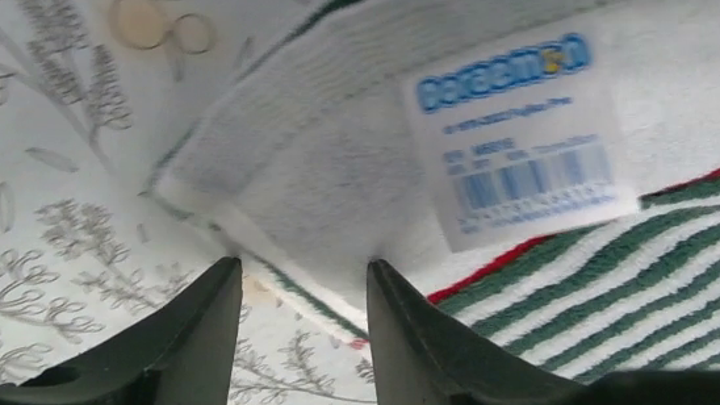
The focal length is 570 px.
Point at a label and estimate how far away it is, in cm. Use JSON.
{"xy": [509, 105], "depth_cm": 12.9}
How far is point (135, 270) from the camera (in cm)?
15.0
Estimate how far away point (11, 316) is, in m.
0.152
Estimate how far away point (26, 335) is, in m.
0.157
